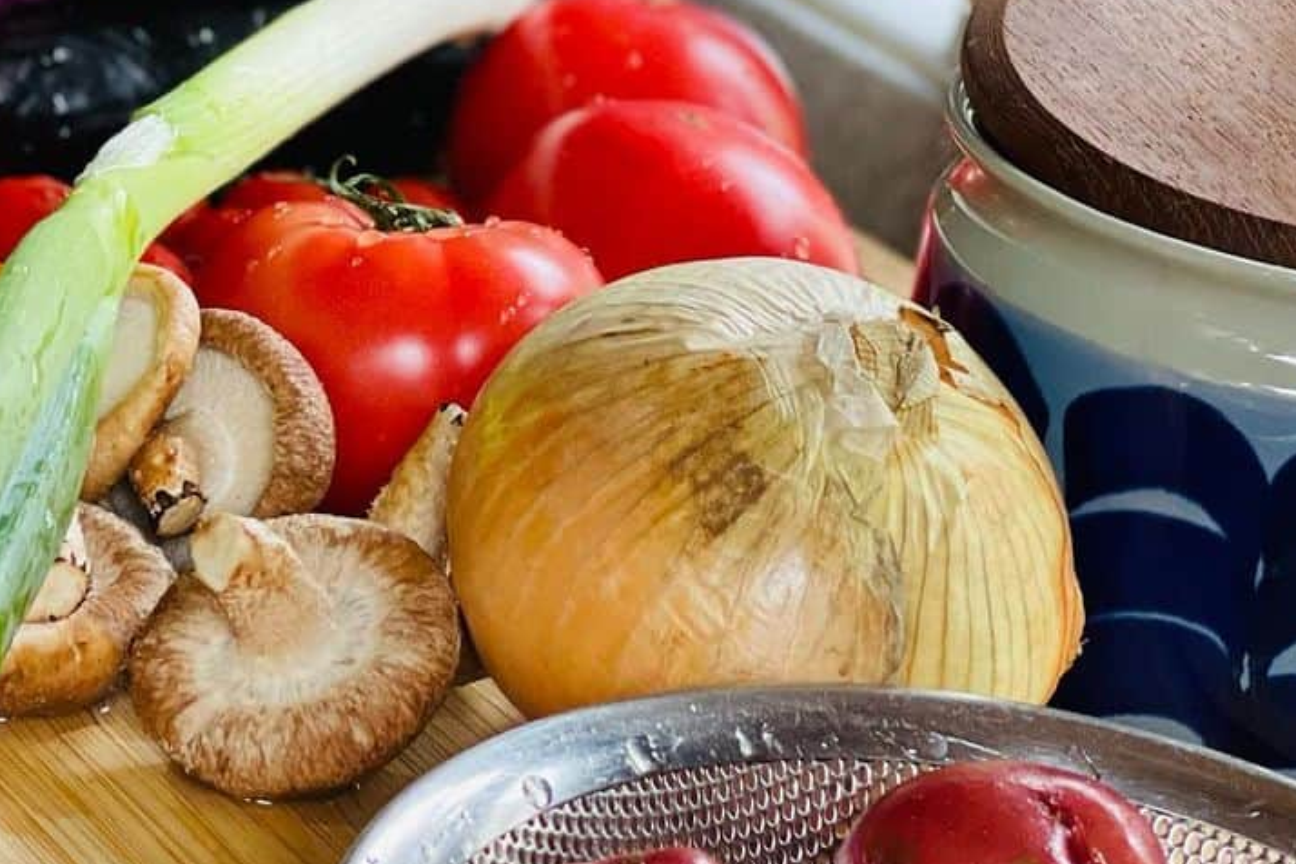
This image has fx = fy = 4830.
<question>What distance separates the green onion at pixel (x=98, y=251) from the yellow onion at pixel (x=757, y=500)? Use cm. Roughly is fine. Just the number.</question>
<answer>12</answer>
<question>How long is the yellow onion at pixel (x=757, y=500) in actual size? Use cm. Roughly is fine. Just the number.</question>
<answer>10</answer>
